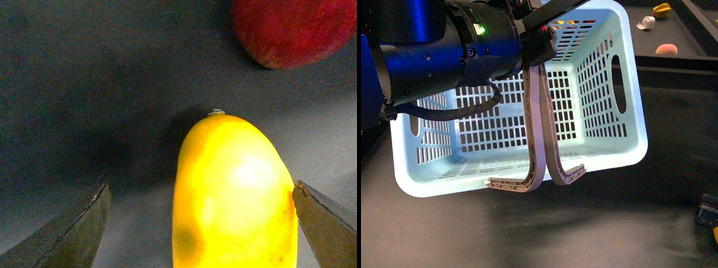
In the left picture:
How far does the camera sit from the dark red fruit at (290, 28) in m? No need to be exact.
0.11 metres
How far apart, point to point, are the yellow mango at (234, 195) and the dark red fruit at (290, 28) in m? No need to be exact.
0.08 metres
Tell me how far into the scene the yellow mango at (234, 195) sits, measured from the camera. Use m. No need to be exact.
0.09 metres
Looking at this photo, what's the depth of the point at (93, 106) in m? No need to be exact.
0.15 metres
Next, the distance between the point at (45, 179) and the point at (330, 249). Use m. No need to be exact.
0.16 metres
